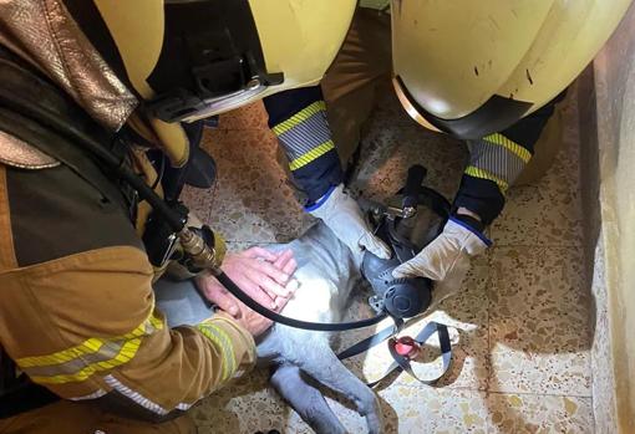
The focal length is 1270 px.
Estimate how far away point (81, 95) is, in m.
1.577
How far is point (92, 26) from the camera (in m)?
1.544
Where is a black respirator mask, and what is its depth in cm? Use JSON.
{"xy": [404, 245], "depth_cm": 210.9}
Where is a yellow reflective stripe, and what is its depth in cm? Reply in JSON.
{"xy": [86, 347], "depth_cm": 164.3}
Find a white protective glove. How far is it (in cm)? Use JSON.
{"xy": [446, 258], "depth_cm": 205.6}
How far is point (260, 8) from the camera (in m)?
1.562
